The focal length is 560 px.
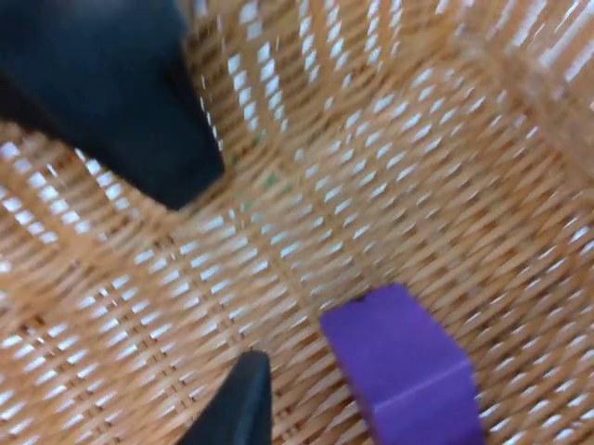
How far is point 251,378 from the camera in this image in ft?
0.328

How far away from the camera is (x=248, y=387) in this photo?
0.096 m
